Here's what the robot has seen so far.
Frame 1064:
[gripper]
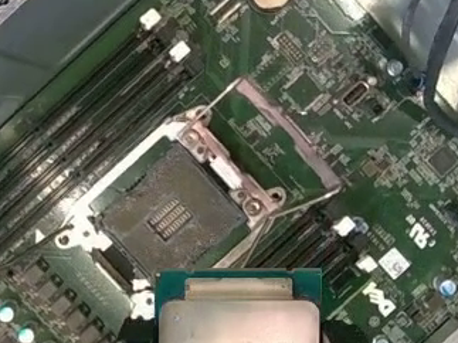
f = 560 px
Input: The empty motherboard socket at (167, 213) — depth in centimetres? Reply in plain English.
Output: Somewhere near 28cm.
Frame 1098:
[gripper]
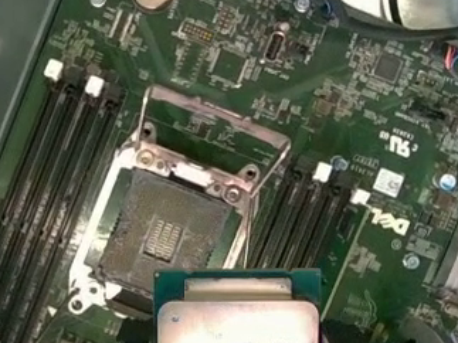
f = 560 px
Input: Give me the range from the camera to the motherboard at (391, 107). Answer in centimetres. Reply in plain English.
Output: Looks like 28cm.
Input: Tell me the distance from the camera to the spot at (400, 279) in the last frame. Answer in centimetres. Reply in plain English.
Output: Depth: 29cm.
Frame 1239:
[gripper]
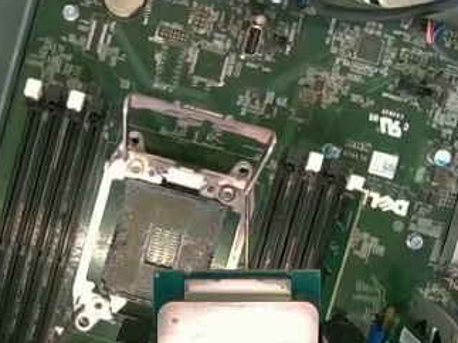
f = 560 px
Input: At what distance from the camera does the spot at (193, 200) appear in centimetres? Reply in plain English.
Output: Approximately 28cm.
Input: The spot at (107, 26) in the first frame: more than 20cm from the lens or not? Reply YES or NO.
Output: YES
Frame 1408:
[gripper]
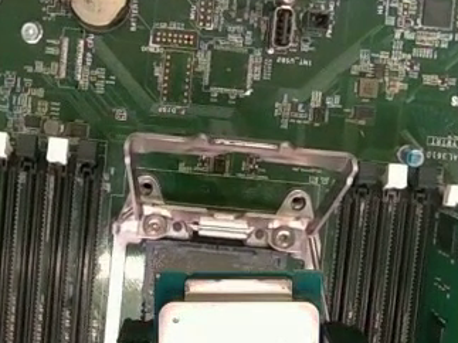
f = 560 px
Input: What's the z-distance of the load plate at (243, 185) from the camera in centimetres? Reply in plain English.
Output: Estimated at 21cm.
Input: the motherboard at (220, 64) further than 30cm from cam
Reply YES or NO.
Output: NO
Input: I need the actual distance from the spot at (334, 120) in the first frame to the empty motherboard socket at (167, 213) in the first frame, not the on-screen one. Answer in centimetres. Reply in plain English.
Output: About 10cm, straight-line.
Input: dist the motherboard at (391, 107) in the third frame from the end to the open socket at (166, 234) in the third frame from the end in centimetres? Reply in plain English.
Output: Somewhere around 13cm.
